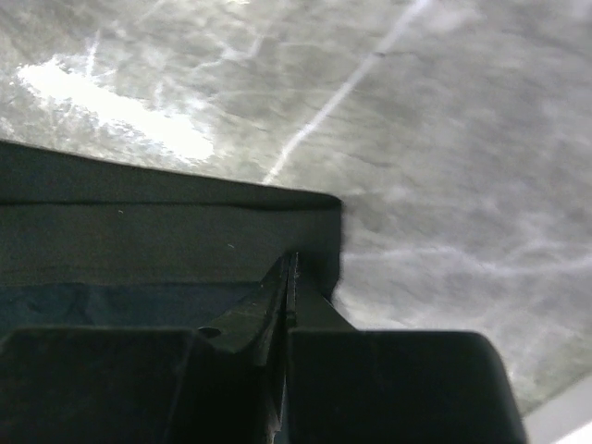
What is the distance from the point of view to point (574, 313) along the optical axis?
0.158 meters

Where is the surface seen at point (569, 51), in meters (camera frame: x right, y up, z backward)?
(0.084, 0.053, -0.113)

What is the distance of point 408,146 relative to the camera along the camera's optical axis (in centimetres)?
13.1

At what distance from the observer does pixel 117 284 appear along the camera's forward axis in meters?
0.166

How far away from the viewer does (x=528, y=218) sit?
0.140 metres

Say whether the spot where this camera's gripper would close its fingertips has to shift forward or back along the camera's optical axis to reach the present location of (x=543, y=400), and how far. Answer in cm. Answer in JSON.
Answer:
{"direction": "forward", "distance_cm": 3.4}

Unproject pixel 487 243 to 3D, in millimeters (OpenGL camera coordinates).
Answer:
(74, -10, -146)

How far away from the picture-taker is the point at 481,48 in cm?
11.5

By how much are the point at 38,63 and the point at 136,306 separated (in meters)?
0.107

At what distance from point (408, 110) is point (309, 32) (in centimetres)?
4.2

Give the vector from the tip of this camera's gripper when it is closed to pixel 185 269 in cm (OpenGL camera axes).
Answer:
(-4.7, -0.3, -1.1)

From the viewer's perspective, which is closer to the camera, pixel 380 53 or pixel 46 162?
pixel 380 53

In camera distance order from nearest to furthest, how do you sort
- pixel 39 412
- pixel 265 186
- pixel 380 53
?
pixel 39 412, pixel 380 53, pixel 265 186

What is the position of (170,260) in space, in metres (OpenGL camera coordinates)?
(-0.058, -0.018, -0.159)

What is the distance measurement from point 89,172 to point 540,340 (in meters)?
0.212

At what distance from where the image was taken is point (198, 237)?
0.504 ft

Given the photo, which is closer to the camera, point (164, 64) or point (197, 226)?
point (164, 64)

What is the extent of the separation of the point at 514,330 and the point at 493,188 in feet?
0.243

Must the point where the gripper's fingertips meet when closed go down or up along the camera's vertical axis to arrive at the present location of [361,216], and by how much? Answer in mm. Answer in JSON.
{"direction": "up", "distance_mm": 20}

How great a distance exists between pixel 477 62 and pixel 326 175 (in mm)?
63

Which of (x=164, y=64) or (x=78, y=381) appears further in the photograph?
(x=164, y=64)

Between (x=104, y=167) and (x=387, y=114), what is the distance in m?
0.112

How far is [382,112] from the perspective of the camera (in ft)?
0.414

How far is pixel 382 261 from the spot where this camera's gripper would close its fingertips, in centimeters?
3.9

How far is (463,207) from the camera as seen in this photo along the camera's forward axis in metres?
0.140

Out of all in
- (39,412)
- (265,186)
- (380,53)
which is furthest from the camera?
(265,186)

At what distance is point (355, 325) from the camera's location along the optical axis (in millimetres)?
171
